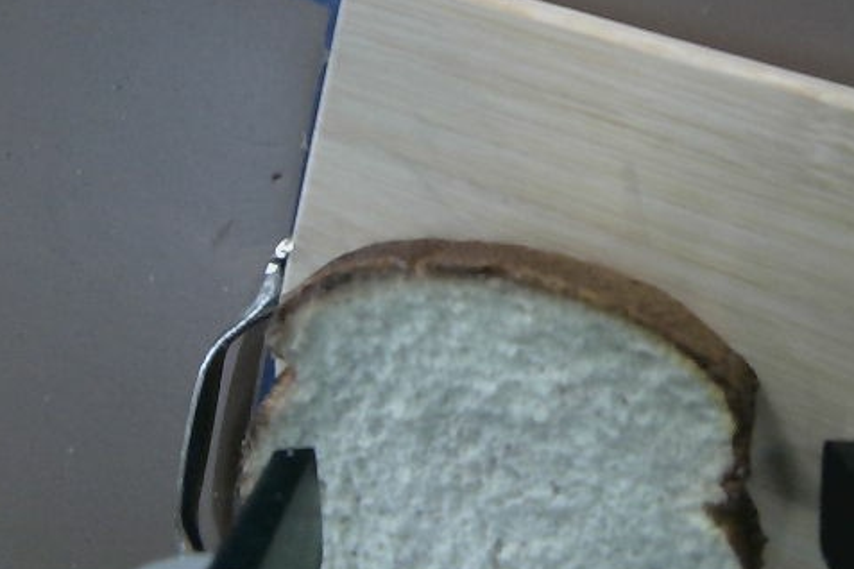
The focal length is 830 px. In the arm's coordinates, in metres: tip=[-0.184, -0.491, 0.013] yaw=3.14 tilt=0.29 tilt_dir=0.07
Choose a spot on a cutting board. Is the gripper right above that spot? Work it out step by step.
Cutting board: at (643, 145)
Spot straight below the gripper: (564, 464)
Offset right in the image ≈ 0.015 m
Offset up in the image ≈ 0.062 m
Image right, in the arm's axes = (cos(yaw), sin(yaw)) = (cos(3.14), sin(3.14)) = (-1.000, 0.002)
Image up, in the arm's axes = (-sin(yaw), cos(yaw)) = (-0.002, -1.000)
Move = offset right · image right + offset up · image up = 0.015 · (-1.000, 0.002) + 0.062 · (-0.002, -1.000) = (-0.015, -0.062) m
Target = tip + move = (-0.184, -0.491) + (-0.015, -0.062) = (-0.199, -0.553) m
Length of the move = √((-0.015)² + (-0.062)²) = 0.064 m
Lined up (within 0.02 m)? 0.064 ≥ 0.02, so no
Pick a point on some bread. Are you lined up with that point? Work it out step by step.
Bread: at (518, 450)
Spot straight below the gripper: (564, 464)
Offset right in the image ≈ -0.007 m
Offset up in the image ≈ 0.007 m
Image right, in the arm's axes = (cos(yaw), sin(yaw)) = (cos(3.14), sin(3.14)) = (-1.000, 0.002)
Image up, in the arm's axes = (-sin(yaw), cos(yaw)) = (-0.002, -1.000)
Move = offset right · image right + offset up · image up = -0.007 · (-1.000, 0.002) + 0.007 · (-0.002, -1.000) = (0.007, -0.007) m
Target = tip + move = (-0.184, -0.491) + (0.007, -0.007) = (-0.177, -0.498) m
Length of the move = √(0.007² + (-0.007)²) = 0.010 m
Lined up (within 0.02 m)? 0.010 < 0.02, so yes
